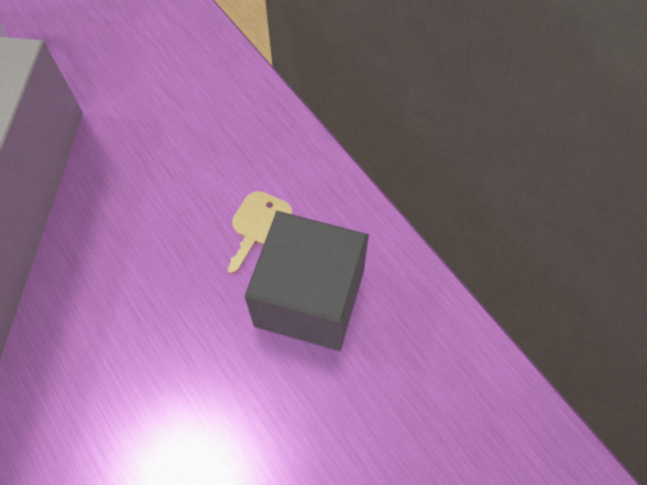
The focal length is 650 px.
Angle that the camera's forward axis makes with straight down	26 degrees
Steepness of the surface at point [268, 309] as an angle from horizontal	90 degrees
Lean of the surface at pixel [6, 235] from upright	0 degrees
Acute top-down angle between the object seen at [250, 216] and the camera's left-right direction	64 degrees
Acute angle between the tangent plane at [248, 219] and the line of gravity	90 degrees
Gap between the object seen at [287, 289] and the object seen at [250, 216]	0.2 inches
